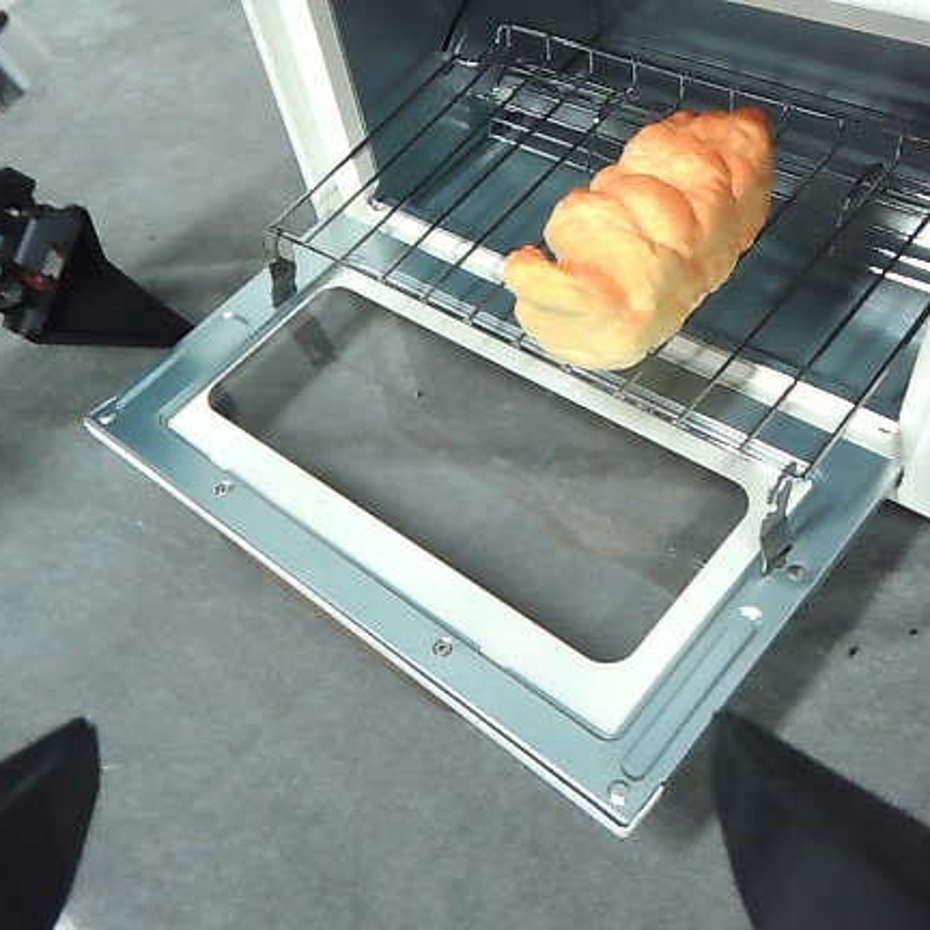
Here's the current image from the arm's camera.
Would you need to slide right to line up with the oven?
[A] Yes [B] No
[A] Yes
What translation, sideways and vertical only, points the jaws at the bread at [664, 224]?
[A] right: 8.8 cm and up: 4.5 cm [B] right: 8.8 cm and down: 4.5 cm [C] left: 8.8 cm and down: 4.5 cm [D] left: 8.8 cm and up: 4.5 cm
[A] right: 8.8 cm and up: 4.5 cm
After going 10 cm forward, am I still short of the bread at [664, 224]?
[A] No [B] Yes
[B] Yes
